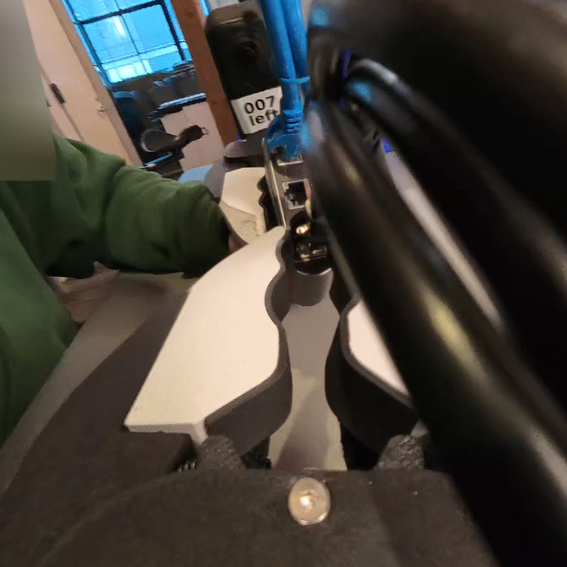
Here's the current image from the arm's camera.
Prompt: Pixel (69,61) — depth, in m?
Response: About 3.294 metres.

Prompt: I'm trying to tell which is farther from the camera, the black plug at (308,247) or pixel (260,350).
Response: The black plug at (308,247).

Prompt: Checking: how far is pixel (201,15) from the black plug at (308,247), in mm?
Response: About 3114 millimetres.

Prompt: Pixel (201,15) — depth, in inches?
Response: About 98.7 inches.

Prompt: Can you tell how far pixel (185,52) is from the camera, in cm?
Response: About 481.5 centimetres.

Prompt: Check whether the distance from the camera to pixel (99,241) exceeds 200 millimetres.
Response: Yes.

